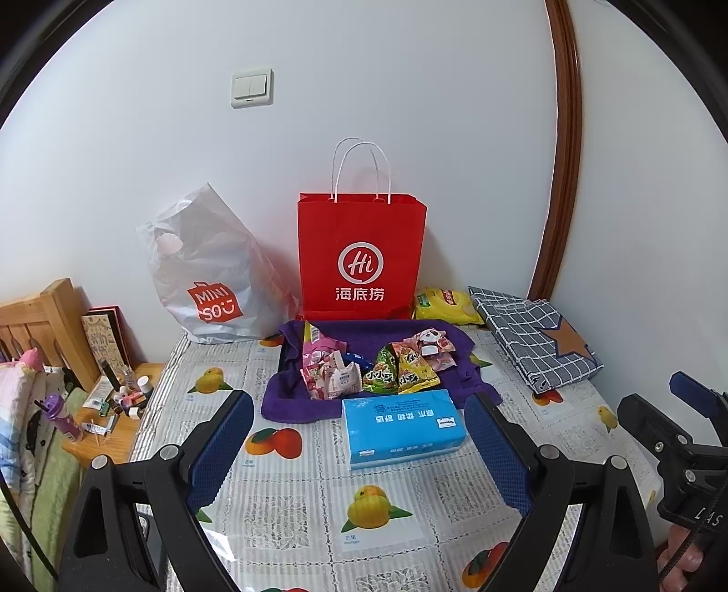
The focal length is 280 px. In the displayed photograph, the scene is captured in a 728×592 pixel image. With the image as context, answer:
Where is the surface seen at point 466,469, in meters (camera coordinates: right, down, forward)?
(0.150, 0.214, 0.329)

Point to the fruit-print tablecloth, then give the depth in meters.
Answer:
[290, 492], 0.295 meters

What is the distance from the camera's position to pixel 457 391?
41.0 cm

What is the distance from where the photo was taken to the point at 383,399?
363mm

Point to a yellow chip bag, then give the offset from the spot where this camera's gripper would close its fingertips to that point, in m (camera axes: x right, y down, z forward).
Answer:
(446, 305), offset (0.199, -0.059, 0.490)

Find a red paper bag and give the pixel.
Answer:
(361, 259)

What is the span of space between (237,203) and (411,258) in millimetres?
385

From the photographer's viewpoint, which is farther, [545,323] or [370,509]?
[545,323]

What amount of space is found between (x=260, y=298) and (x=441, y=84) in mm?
607

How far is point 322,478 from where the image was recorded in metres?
0.32

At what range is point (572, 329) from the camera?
571mm

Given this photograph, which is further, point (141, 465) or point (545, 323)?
point (545, 323)

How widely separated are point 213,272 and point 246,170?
0.25 metres

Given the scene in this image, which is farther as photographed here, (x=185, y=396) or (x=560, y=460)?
(x=185, y=396)

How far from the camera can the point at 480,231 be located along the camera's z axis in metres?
0.65

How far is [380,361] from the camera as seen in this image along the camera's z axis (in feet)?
1.46

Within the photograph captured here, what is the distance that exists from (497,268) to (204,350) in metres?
0.76

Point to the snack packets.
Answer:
(372, 364)

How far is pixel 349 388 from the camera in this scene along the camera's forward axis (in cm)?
42.2

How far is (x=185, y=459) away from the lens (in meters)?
0.06

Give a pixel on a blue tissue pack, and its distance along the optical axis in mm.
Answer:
[402,428], 326 mm

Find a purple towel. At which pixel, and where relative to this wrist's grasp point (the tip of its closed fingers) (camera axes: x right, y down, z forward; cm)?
(290, 400), offset (-9.7, 8.6, 24.9)

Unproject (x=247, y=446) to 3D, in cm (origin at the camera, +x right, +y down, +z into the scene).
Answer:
(-15.9, 18.5, 34.4)
